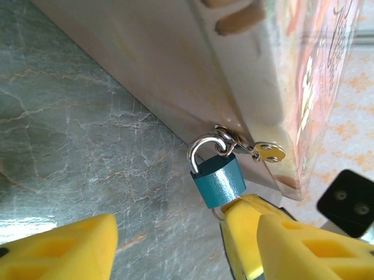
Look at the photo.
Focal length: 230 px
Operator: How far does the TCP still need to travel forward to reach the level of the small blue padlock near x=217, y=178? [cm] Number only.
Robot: 2.7
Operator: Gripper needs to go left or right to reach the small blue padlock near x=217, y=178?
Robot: right
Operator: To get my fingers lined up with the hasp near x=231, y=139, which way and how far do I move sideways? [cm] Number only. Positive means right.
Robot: 2.1
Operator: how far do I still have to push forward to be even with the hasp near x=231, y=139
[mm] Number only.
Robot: 30
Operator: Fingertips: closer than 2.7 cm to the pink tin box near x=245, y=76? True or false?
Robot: False.
